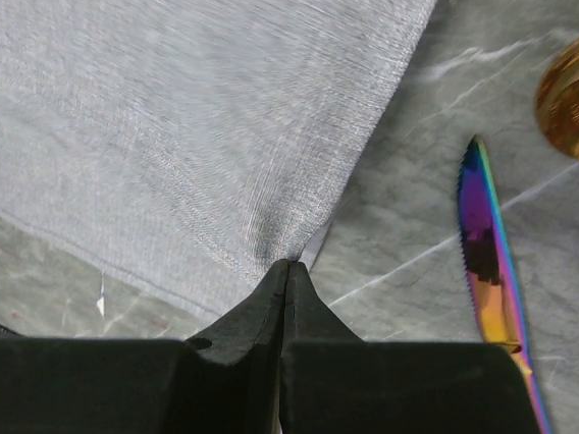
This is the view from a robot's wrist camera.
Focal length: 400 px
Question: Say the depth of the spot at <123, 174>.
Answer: Around 21.4 centimetres.

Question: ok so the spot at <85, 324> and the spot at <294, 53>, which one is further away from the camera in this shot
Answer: The spot at <85, 324> is the farther one.

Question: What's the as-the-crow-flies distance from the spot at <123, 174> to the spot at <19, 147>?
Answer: I get 7.5 centimetres.

